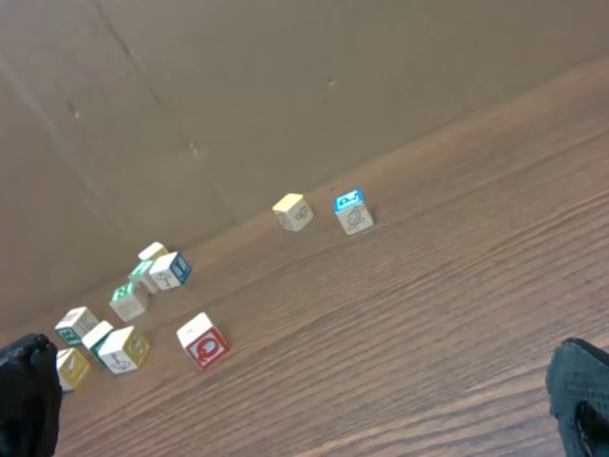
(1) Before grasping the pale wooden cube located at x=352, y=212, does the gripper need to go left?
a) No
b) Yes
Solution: a) No
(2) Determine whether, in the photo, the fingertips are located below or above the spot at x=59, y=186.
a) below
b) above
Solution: a) below
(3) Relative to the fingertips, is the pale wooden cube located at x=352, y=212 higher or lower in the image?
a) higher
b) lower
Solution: a) higher
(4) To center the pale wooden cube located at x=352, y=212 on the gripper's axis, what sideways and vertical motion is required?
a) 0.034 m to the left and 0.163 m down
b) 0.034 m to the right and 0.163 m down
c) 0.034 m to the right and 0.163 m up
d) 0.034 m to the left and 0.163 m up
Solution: b) 0.034 m to the right and 0.163 m down
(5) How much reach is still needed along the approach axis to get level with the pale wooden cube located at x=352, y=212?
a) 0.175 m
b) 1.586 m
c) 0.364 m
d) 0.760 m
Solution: c) 0.364 m
